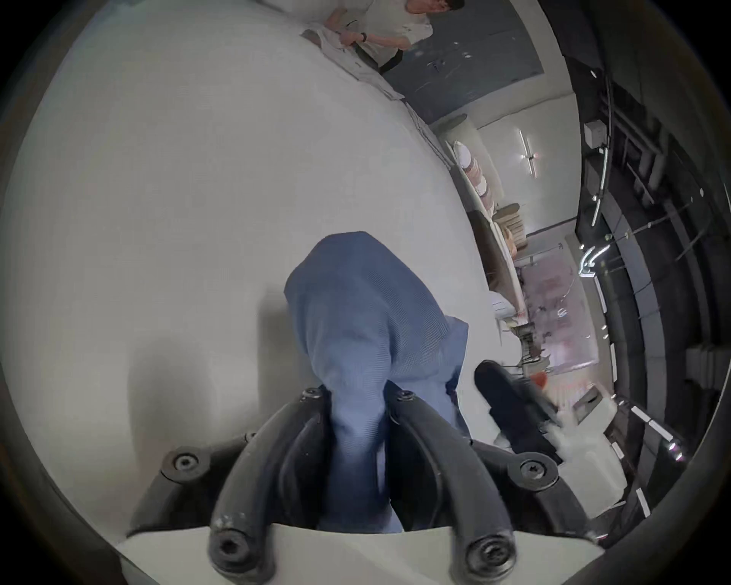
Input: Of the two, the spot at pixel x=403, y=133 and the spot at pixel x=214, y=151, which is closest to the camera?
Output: the spot at pixel x=214, y=151
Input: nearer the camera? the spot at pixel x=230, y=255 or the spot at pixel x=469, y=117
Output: the spot at pixel x=230, y=255
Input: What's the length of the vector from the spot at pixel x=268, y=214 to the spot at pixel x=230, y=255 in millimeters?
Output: 43 mm
